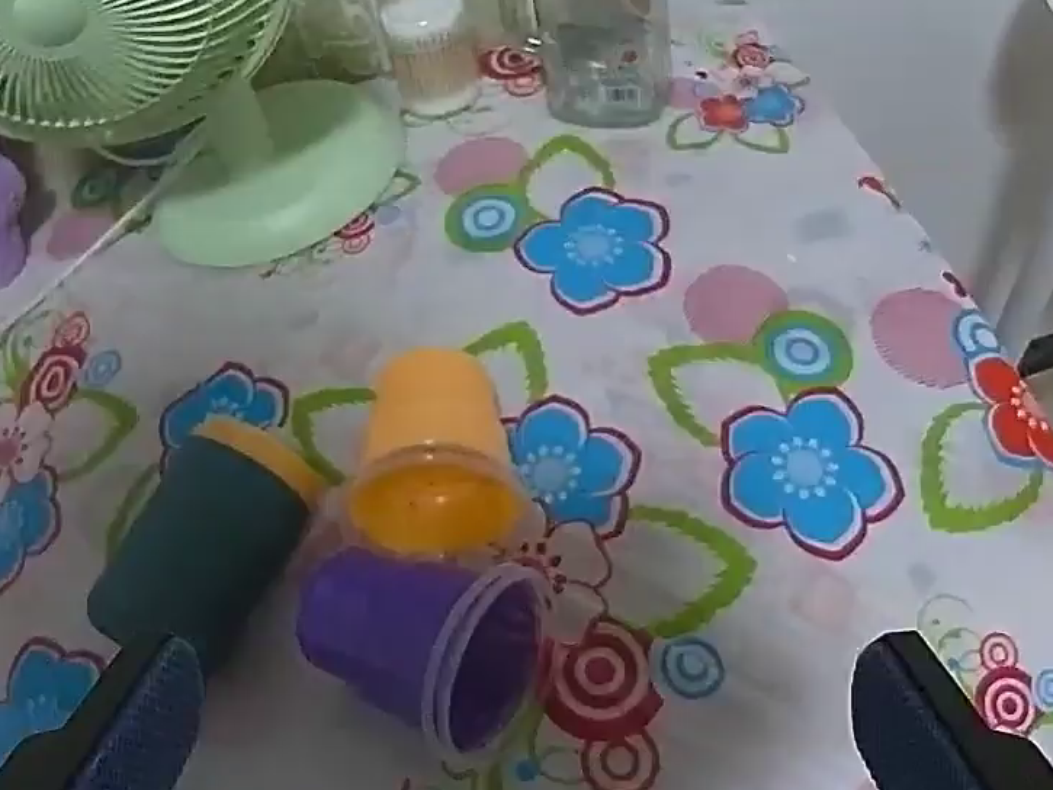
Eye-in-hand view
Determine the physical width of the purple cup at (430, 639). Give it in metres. The purple cup at (430, 639): about 0.06m.
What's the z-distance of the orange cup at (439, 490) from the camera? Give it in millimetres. It's roughly 364mm from the lens.
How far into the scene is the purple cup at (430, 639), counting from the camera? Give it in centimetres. It's roughly 30cm from the lens.
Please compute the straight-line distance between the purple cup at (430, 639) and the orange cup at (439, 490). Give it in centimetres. About 8cm apart.
